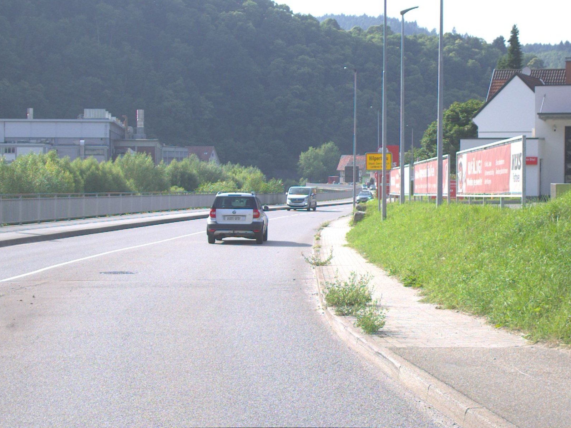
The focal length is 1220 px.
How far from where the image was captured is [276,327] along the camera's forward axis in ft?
46.8

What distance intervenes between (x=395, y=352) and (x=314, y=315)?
4776mm

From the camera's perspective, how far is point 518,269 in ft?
50.9

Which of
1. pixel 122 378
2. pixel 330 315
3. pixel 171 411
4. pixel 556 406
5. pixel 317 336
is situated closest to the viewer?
pixel 556 406

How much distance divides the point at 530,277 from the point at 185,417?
6910mm

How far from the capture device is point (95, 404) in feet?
30.1

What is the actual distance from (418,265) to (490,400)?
42.4 feet

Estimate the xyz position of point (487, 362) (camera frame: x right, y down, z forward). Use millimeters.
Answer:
(1693, 1237, 10280)

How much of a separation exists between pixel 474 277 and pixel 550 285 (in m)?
3.21

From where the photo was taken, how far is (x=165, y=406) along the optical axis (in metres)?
9.07

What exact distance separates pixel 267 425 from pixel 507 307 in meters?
5.88

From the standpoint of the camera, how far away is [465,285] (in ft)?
53.6

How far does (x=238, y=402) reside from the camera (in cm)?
919

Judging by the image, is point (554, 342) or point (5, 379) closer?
point (5, 379)

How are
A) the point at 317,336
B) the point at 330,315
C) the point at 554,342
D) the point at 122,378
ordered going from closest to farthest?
the point at 122,378
the point at 554,342
the point at 317,336
the point at 330,315

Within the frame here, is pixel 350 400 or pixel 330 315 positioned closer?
pixel 350 400

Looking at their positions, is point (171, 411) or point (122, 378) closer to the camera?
point (171, 411)

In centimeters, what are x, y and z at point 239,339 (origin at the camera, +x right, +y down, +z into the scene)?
(-50, 135, 1324)

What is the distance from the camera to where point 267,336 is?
44.5 ft

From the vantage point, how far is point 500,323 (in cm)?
1325

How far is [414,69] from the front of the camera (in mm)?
38332

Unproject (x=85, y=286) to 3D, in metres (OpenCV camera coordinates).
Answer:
(-3.45, 1.24, 21.04)

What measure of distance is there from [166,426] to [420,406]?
1.85 metres
